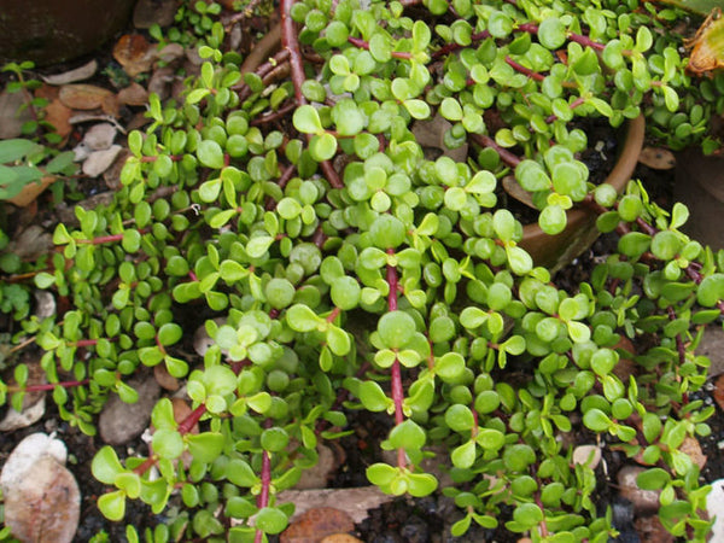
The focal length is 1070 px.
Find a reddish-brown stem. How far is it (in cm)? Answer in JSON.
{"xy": [395, 365], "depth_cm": 41.8}
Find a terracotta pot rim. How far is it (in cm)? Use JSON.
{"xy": [612, 179], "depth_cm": 51.3}
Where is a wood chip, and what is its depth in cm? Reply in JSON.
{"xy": [337, 500], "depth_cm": 56.6}
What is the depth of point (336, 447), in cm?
58.0
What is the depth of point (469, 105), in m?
0.478
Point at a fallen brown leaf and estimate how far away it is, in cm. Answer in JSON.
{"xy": [73, 74], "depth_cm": 68.5}
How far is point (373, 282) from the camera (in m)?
0.431
